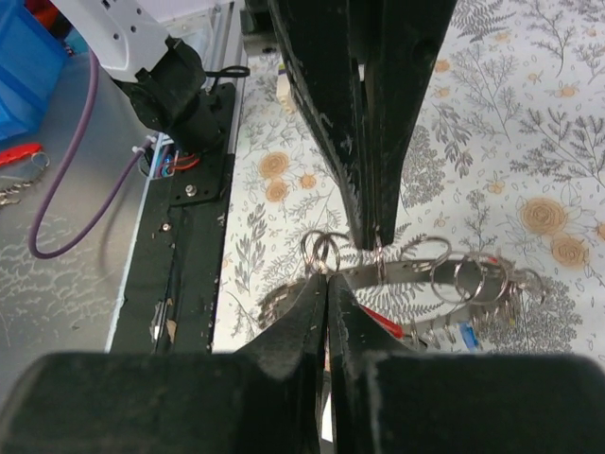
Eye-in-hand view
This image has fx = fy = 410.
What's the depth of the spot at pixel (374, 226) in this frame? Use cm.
That's 16 centimetres.

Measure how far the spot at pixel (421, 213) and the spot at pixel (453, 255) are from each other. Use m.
They're about 0.06 metres apart.

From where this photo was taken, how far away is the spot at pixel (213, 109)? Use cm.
58 centimetres, roughly.

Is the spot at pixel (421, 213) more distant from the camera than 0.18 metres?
Yes.

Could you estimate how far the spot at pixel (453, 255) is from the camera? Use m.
Close to 0.38 metres.

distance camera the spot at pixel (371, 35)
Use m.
The depth is 0.11 metres.

